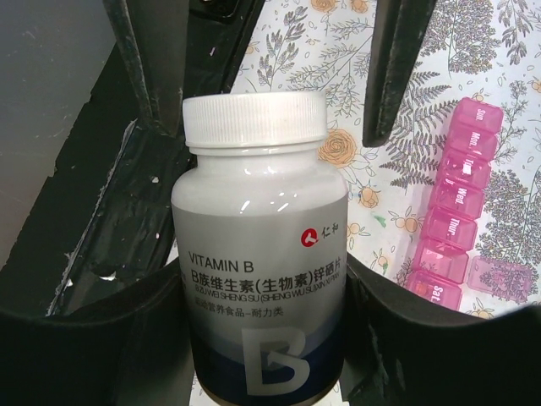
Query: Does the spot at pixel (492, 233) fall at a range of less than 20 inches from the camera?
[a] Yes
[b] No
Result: [a] Yes
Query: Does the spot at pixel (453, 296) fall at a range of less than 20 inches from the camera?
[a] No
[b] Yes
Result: [b] Yes
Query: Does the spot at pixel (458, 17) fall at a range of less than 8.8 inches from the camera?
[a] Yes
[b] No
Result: [b] No
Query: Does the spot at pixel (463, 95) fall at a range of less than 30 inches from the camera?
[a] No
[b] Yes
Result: [b] Yes
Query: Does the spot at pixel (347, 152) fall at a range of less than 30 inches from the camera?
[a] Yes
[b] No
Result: [a] Yes
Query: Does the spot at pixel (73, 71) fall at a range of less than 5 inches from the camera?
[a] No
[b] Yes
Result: [a] No
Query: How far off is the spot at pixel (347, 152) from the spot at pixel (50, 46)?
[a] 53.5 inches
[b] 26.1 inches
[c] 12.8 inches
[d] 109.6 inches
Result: [c] 12.8 inches
